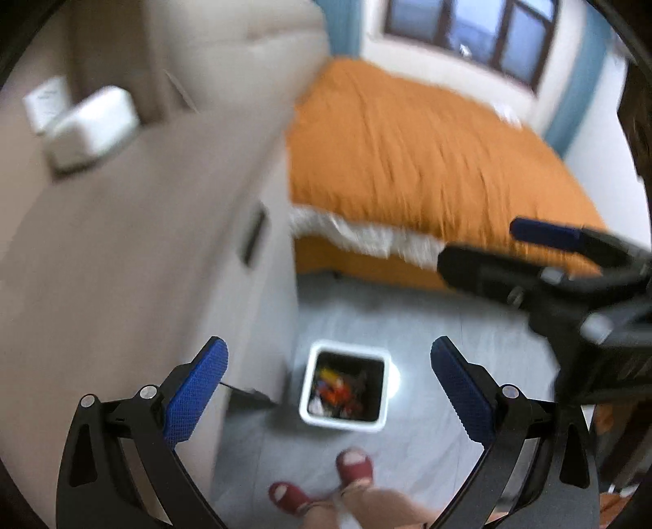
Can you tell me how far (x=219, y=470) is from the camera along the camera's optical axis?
61.8 centimetres

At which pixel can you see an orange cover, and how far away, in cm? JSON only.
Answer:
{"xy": [428, 154], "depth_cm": 74.6}

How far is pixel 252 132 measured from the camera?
24.3cm

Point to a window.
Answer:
(468,29)

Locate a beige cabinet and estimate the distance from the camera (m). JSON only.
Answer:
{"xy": [122, 243], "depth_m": 0.151}

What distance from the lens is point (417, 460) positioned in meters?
0.679

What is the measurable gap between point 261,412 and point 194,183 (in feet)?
2.649

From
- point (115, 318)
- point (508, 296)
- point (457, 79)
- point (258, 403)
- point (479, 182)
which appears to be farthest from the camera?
point (457, 79)

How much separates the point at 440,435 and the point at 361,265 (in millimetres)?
718

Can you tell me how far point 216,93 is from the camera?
0.430 m

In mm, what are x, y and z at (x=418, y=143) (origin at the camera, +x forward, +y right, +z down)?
(782, 336, -473)

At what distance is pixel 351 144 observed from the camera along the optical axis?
28.11 inches

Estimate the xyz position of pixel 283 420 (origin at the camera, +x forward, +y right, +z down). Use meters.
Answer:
(0.751, -0.147, 0.506)

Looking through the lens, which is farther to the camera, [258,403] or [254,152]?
[258,403]

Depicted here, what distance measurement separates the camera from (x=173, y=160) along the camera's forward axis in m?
0.213

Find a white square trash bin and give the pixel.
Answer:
[309,390]

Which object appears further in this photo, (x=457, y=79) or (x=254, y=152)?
(x=457, y=79)

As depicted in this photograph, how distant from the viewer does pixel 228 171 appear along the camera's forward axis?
200mm

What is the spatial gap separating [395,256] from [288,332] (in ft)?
1.298

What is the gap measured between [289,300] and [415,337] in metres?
0.583

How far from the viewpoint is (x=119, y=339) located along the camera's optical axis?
11.3 cm

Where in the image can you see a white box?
(94,126)
